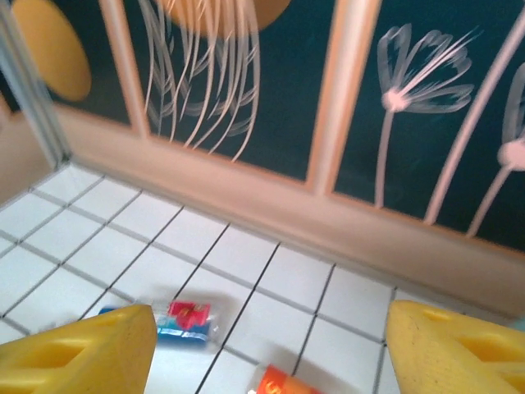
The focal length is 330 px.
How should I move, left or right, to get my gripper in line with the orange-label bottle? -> Right
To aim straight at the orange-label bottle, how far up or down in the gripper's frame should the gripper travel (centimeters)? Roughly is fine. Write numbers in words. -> Twenty-six centimetres down
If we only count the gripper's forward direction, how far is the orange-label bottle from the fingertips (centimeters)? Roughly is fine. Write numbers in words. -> Sixteen centimetres
